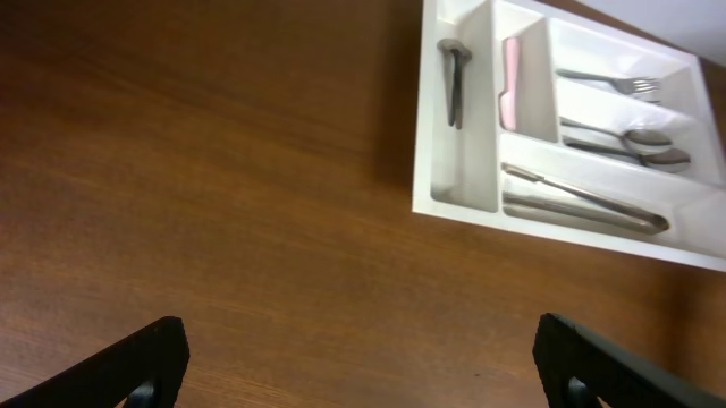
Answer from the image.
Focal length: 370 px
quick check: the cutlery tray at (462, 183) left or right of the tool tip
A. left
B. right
B
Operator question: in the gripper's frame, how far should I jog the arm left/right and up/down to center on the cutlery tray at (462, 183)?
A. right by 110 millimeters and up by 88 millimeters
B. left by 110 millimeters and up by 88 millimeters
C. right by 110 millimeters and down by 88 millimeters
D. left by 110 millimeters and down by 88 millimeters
C
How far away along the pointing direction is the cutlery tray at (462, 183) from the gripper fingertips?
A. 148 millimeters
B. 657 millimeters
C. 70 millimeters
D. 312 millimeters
D
